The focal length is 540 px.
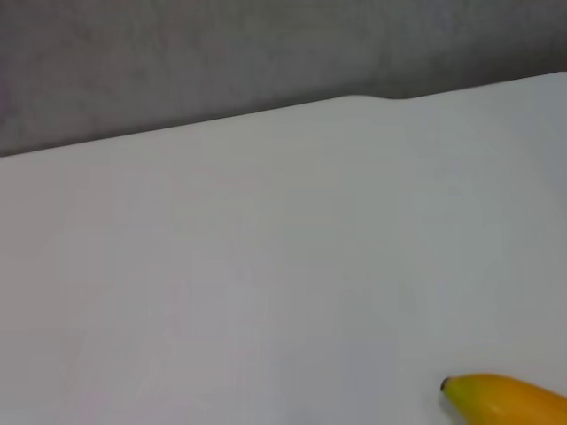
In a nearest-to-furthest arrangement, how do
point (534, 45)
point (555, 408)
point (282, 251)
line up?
point (555, 408), point (282, 251), point (534, 45)

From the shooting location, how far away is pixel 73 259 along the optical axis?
460mm

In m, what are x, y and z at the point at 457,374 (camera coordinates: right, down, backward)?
(0.112, 0.099, -0.339)

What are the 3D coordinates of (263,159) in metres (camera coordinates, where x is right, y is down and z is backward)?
(-0.013, -0.052, -0.505)

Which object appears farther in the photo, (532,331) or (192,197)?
(192,197)

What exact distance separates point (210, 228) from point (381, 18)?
25.3 centimetres

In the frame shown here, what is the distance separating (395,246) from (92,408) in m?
0.24

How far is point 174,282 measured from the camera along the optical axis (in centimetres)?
42.9

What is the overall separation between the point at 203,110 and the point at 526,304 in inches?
14.48

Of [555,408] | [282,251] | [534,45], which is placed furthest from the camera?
[534,45]

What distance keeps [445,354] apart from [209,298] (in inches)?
6.83

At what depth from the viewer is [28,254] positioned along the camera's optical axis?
470 millimetres

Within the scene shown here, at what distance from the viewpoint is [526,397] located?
30.5 centimetres

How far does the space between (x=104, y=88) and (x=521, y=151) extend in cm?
39.8

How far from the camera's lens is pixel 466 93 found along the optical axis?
0.52 meters

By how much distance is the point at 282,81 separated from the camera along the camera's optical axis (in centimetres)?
55.2

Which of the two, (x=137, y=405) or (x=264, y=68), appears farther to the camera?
(x=264, y=68)

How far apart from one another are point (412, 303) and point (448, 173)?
0.14m

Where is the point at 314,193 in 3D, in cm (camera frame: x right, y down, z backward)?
(3.2, -1.9, -46.6)

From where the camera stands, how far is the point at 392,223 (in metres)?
0.43

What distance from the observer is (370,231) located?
42.8cm

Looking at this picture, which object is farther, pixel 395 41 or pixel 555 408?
pixel 395 41

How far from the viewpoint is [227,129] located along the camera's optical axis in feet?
1.79
